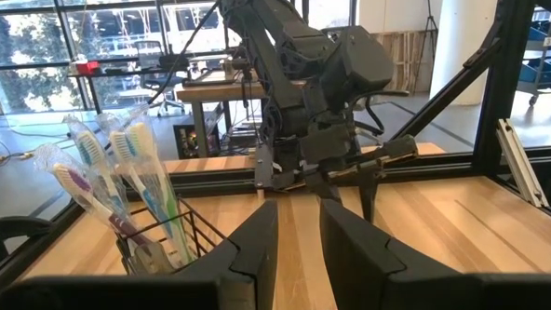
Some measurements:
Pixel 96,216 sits 26.1 centimetres from the camera.
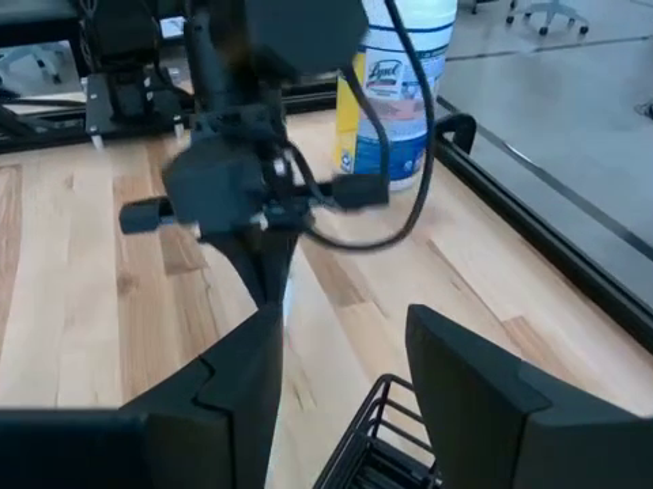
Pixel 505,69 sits 336.5 centimetres from the camera.
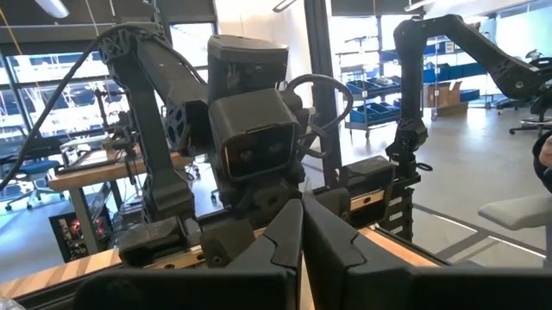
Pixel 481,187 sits 249.7 centimetres from the camera.
